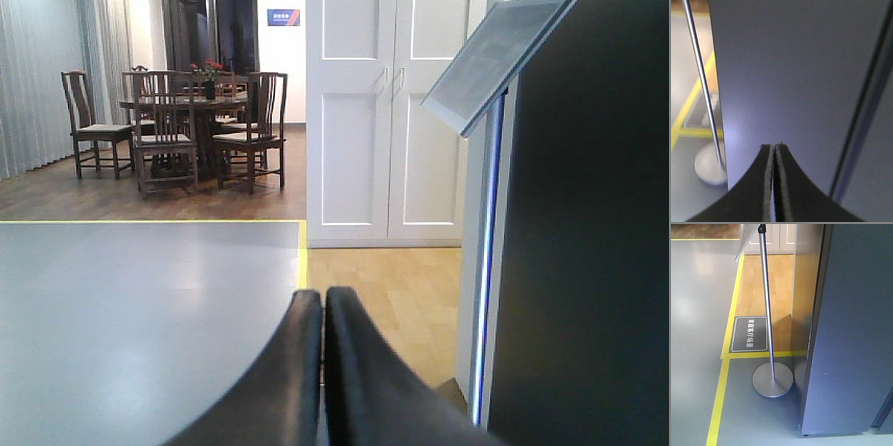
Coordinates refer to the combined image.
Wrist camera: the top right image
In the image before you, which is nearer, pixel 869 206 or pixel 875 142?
pixel 875 142

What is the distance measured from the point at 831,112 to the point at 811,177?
23.4 cm

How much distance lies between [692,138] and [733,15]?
1.279m

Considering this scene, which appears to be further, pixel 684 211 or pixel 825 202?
pixel 684 211

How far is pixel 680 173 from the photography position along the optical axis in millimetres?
1322

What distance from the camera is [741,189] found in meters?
0.077

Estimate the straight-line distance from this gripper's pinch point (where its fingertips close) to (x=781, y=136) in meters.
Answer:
0.506

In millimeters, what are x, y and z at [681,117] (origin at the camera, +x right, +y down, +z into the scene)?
(-749, 50, 1689)

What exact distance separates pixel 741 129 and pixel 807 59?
27.5cm

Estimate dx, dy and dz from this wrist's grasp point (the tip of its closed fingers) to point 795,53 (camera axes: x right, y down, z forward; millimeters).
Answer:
(31, -146, 347)

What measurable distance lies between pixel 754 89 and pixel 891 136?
34.5 centimetres

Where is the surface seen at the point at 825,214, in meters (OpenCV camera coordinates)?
(0.012, 0.028, 0.063)

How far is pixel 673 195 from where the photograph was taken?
121.7cm

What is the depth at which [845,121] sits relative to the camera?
22.78 inches

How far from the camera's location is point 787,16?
0.420m

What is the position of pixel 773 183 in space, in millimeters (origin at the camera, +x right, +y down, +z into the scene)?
(-4, 34, 110)

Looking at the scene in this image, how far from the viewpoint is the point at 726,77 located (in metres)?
0.516

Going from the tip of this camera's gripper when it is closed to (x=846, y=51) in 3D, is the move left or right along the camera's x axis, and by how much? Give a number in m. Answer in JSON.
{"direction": "right", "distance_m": 0.130}

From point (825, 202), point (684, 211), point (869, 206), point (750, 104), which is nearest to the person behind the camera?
point (825, 202)

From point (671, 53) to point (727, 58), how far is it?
7.539ft

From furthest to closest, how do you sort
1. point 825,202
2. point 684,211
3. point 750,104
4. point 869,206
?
point 684,211 → point 869,206 → point 750,104 → point 825,202

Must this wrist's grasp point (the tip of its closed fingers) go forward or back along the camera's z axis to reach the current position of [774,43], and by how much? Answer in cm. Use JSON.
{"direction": "forward", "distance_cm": 33.6}

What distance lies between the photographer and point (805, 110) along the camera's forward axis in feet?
1.849

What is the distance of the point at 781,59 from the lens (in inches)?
18.99

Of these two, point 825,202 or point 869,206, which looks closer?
point 825,202

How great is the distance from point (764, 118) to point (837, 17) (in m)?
0.297

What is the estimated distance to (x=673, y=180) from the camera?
128.4 centimetres
